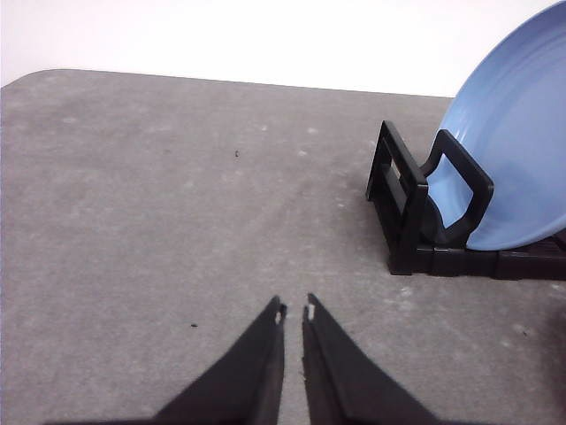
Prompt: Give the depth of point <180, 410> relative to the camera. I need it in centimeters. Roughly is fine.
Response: roughly 7cm

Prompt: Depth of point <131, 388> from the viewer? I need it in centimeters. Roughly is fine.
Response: roughly 22cm

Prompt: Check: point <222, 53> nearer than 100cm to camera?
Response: yes

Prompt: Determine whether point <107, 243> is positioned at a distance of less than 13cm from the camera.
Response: no

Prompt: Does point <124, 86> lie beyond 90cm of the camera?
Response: no

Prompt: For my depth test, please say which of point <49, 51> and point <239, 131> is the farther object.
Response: point <49, 51>

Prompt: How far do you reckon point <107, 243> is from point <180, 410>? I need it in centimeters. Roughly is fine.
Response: roughly 27cm

